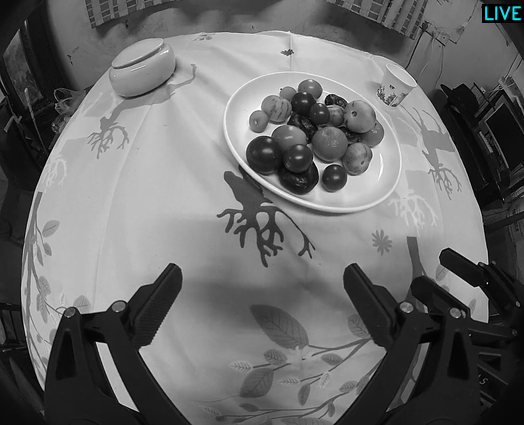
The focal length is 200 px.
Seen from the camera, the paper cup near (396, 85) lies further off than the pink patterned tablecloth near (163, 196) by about 4.1 centimeters.
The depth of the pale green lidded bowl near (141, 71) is 24.4 centimeters.
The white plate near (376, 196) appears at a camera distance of 21.3 centimeters.
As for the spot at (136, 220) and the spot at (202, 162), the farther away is the spot at (202, 162).
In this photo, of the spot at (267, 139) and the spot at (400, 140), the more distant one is the spot at (400, 140).
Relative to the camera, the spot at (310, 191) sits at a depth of 21.4 centimeters.
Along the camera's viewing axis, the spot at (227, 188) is 22.9 centimeters out.
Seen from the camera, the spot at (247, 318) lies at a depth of 18.3 centimeters.
